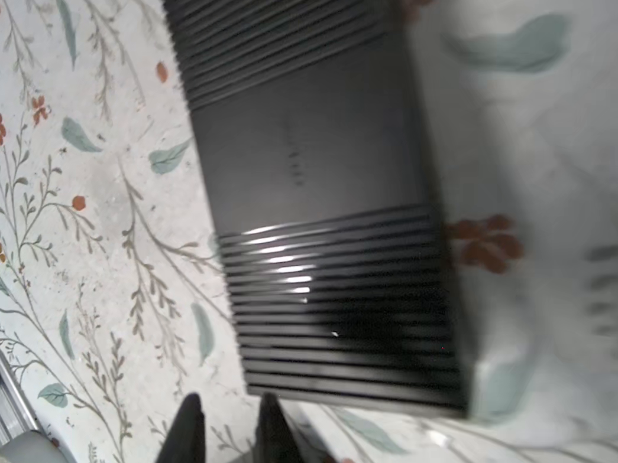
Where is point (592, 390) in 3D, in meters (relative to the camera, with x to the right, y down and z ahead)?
(0.071, 0.038, 0.125)

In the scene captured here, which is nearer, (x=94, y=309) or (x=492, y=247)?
(x=492, y=247)

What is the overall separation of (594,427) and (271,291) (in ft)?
0.296

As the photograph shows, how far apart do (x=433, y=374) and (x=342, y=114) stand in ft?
0.214

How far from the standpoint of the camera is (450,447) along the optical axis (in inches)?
5.65

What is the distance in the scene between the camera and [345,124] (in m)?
0.105

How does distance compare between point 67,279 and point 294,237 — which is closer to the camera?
point 294,237

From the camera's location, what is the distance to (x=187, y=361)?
182 mm

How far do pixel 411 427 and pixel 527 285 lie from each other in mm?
58

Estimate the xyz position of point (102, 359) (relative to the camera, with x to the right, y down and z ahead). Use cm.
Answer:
(-11.3, 6.6, 20.7)

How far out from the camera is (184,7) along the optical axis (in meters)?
0.113

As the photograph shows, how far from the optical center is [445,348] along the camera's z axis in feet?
0.356

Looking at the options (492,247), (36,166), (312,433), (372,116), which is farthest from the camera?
(36,166)

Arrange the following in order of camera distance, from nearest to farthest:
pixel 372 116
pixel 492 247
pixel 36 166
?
1. pixel 372 116
2. pixel 492 247
3. pixel 36 166

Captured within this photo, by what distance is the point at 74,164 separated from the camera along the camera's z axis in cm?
18.5

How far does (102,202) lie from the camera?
18.3 centimetres

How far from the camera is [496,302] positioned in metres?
0.128

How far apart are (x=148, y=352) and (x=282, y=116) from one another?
0.138 m

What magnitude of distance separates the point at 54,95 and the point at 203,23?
12.1 centimetres

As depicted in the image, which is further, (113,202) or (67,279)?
(67,279)

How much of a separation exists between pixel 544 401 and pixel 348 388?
0.054 metres

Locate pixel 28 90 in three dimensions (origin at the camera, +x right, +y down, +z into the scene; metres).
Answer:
(-0.153, -0.072, 0.187)

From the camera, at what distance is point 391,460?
15.3 cm
